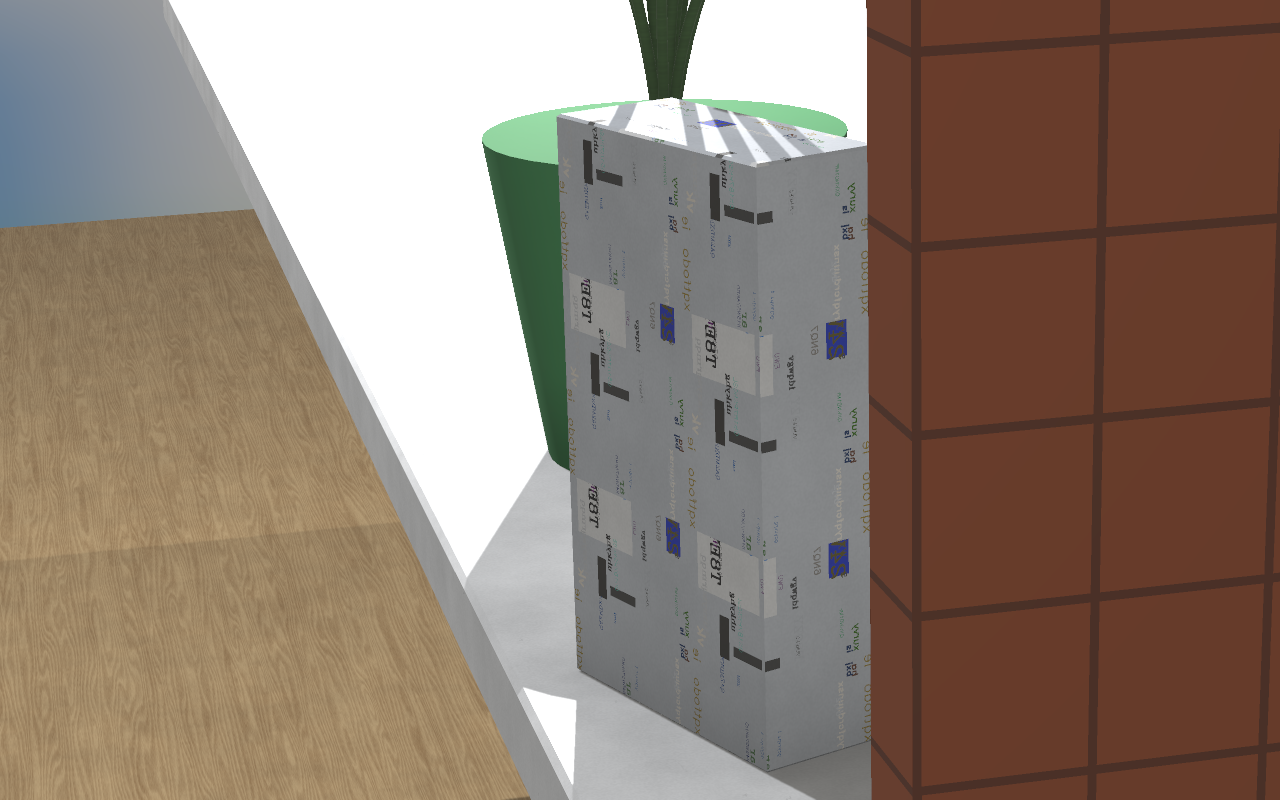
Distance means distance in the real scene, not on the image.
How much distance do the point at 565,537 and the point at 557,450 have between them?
0.081 metres

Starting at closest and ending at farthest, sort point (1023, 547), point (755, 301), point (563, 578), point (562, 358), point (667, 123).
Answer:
1. point (1023, 547)
2. point (755, 301)
3. point (667, 123)
4. point (563, 578)
5. point (562, 358)

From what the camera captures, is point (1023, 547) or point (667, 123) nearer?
point (1023, 547)

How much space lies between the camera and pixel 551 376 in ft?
3.337

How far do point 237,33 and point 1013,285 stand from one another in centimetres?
174.2

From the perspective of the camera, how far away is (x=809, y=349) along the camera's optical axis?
74.0cm

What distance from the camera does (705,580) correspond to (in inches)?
30.41

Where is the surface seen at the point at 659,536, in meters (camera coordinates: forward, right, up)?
(0.788, 0.005, -0.038)

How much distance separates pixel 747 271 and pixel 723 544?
0.079 meters

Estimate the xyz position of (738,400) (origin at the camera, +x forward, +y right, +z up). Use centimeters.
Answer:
(74.3, 2.6, 0.0)

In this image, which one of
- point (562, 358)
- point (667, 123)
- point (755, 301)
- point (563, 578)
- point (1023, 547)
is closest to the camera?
point (1023, 547)

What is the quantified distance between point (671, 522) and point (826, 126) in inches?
11.10

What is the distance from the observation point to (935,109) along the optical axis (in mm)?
383

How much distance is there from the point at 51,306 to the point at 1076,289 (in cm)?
449.1

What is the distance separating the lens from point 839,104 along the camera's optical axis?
1729 millimetres

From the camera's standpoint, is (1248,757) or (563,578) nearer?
(1248,757)

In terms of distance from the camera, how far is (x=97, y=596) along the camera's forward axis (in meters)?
3.369

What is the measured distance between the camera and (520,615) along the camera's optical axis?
2.911 feet

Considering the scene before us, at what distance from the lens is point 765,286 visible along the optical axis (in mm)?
727

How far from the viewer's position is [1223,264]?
15.70 inches

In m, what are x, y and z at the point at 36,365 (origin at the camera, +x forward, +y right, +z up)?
(4.394, -0.940, 0.054)

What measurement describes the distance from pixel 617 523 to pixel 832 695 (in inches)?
3.24
